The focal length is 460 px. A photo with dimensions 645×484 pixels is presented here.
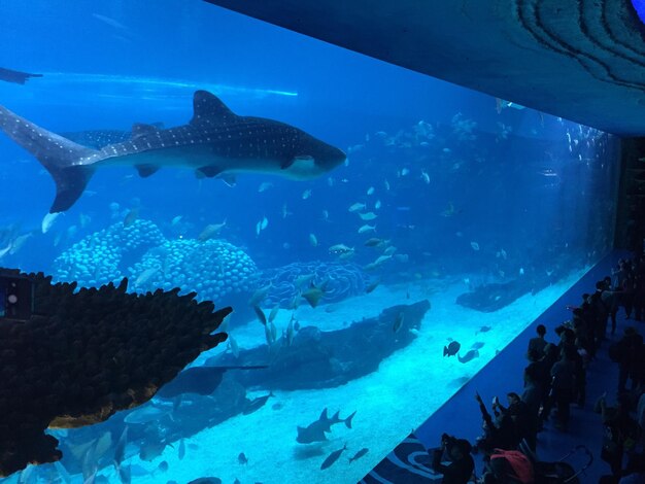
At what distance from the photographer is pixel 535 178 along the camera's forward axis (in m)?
27.1

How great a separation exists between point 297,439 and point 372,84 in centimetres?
7690

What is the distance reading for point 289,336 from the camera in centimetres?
988

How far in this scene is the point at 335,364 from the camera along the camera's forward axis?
37.4ft

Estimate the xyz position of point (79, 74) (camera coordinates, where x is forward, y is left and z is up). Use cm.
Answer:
(3969, 2107, 1454)

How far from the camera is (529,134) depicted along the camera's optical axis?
2641cm

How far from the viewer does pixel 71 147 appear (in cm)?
407

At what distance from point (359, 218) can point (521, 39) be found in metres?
26.1

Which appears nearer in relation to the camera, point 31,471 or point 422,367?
point 31,471

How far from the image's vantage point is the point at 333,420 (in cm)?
788

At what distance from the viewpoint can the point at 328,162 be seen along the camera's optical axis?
6582mm

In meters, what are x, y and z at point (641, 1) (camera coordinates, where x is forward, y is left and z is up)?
(3.53, -2.46, 1.86)

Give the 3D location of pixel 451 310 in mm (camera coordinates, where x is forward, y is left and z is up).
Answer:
(17891, -5062, -2682)

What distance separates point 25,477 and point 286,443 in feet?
14.3

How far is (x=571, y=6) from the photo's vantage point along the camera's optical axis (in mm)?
3576

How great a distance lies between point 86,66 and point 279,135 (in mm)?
39426

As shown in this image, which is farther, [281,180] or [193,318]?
[281,180]

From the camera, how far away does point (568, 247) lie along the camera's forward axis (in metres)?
20.1

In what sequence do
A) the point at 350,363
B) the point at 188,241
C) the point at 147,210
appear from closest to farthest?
the point at 350,363
the point at 188,241
the point at 147,210

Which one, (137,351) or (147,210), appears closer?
(137,351)

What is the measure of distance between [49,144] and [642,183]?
20.0 metres

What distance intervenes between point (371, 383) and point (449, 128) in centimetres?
2642

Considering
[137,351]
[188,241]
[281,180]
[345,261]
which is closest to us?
[137,351]
